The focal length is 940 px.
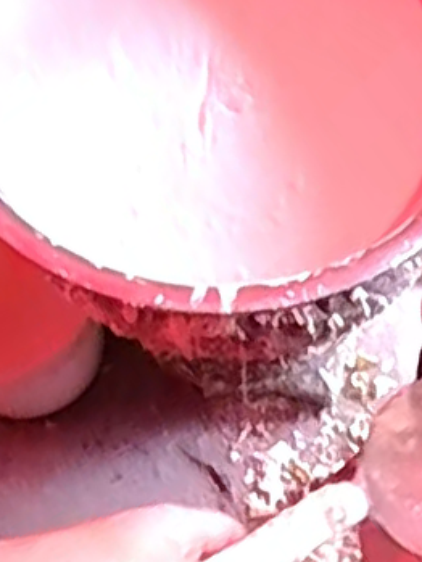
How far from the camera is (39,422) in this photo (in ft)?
4.695

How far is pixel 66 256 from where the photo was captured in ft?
2.498

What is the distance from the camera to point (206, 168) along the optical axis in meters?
0.878

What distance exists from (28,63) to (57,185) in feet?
0.444

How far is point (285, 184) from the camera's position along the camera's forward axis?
0.862 meters

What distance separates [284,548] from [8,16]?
26.21 inches

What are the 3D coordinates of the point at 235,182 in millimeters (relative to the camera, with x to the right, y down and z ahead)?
(23, -88, 853)

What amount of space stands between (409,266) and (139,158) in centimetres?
27.7

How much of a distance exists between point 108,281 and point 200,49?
11.55 inches

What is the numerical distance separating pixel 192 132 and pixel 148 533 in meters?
0.571

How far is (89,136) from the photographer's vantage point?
89.5 cm

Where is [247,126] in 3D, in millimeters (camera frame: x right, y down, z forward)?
(34, -144, 883)

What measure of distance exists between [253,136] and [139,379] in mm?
637

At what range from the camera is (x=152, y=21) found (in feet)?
3.183

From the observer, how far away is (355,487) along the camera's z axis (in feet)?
1.486

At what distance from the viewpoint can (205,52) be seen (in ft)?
3.023

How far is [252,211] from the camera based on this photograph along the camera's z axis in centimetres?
84.9

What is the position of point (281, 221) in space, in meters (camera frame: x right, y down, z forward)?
(0.066, -0.056, 0.882)
